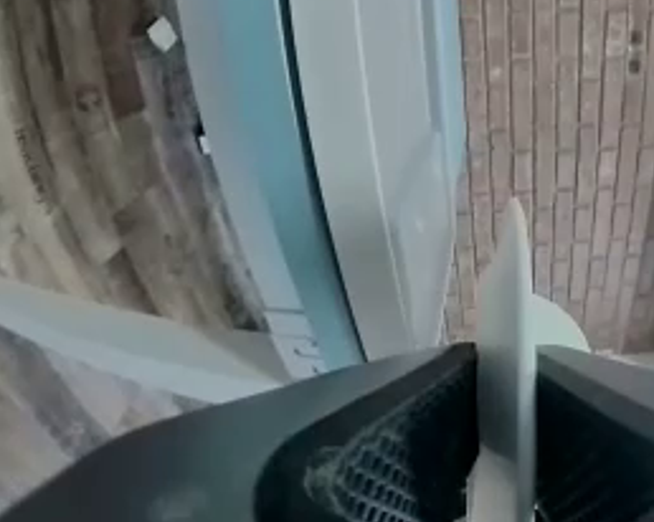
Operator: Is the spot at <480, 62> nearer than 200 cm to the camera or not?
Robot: yes
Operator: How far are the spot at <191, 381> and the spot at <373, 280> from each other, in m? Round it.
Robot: Around 0.26 m, point to point.
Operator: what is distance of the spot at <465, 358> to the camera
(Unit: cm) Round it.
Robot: Somewhere near 10 cm.
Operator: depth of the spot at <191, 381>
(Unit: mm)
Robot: Depth: 371 mm.
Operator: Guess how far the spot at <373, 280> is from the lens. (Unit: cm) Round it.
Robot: About 19 cm.
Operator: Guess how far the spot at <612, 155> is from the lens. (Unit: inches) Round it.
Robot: The spot at <612, 155> sits about 31 in away.
